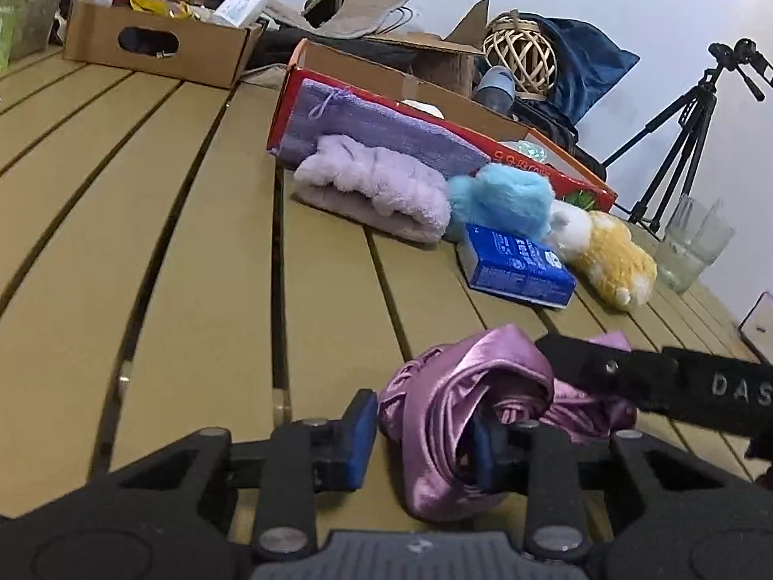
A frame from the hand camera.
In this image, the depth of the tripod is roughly 101.4 cm.
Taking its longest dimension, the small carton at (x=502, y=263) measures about 8.4 cm.
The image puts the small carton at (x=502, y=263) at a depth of 29.6 cm.
